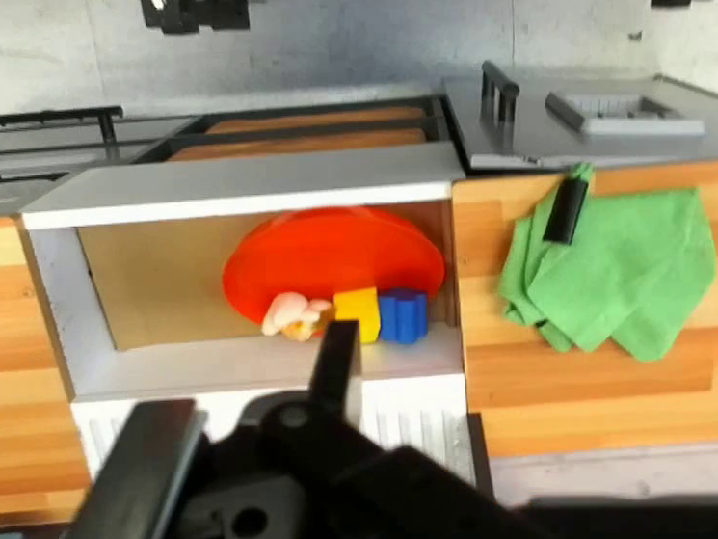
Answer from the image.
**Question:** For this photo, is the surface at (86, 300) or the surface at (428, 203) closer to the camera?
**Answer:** the surface at (428, 203)

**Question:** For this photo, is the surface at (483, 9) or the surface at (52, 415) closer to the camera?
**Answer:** the surface at (52, 415)

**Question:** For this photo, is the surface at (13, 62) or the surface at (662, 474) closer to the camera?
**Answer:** the surface at (662, 474)

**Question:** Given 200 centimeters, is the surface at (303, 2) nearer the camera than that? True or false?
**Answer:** true

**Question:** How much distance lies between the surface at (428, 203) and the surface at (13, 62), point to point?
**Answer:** 83.5 centimeters

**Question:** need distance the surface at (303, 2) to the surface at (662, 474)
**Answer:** 81.7 centimeters

